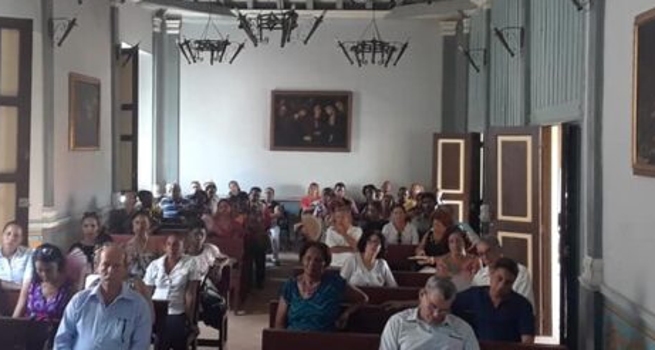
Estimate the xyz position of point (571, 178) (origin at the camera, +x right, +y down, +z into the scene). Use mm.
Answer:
(2166, 29, 7140)

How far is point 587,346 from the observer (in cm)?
643

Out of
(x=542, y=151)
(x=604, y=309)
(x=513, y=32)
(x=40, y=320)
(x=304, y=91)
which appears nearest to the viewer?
(x=40, y=320)

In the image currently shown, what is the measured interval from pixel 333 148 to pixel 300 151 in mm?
647

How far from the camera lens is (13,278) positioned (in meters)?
6.22

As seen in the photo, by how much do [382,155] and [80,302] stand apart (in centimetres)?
1148

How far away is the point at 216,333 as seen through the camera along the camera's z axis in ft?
26.1

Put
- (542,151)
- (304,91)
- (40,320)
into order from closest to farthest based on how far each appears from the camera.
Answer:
(40,320), (542,151), (304,91)

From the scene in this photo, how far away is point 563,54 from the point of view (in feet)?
25.6

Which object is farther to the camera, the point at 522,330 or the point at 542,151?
the point at 542,151

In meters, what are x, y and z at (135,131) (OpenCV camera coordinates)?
(-2.99, -0.67, 12.09)

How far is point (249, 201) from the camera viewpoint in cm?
1329

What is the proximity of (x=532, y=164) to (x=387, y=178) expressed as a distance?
23.2ft

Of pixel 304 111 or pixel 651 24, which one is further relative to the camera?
pixel 304 111

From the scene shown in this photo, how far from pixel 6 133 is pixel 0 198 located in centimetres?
58

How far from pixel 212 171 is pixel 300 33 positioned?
128 inches

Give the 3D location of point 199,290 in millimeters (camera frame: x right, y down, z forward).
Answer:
(-1085, 982, 6642)

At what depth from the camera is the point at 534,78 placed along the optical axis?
907cm

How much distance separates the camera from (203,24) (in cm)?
1545

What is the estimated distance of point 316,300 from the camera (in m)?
5.34

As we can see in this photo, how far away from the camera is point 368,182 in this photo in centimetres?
1551

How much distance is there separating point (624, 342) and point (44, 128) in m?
6.65

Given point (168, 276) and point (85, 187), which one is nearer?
point (168, 276)
